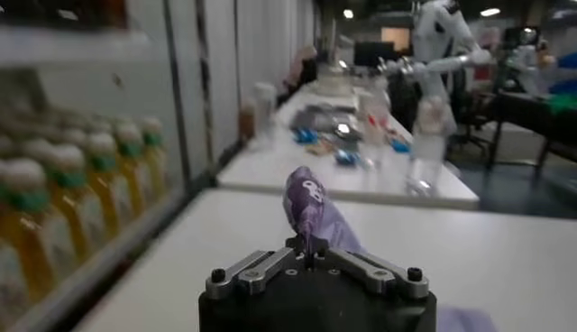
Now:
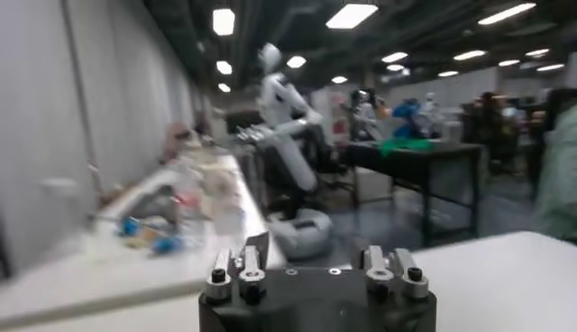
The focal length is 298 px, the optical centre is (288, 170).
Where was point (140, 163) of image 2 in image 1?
[268, 84]
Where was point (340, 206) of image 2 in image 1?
[468, 162]
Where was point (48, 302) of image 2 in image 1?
[270, 181]
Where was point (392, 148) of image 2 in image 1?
[568, 106]
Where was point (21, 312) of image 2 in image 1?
[254, 183]
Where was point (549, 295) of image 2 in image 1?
out of view
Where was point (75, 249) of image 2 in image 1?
[267, 146]
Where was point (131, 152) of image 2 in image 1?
[263, 72]
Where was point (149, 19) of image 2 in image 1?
out of view
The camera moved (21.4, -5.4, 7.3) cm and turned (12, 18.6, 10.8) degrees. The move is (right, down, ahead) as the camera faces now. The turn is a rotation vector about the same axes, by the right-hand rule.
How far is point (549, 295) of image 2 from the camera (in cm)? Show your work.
In image 1: out of view, so can't triangulate
Estimated depth ≈ 46.6 cm
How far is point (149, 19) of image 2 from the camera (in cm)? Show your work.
In image 1: out of view, so can't triangulate
Estimated depth ≈ 526.9 cm
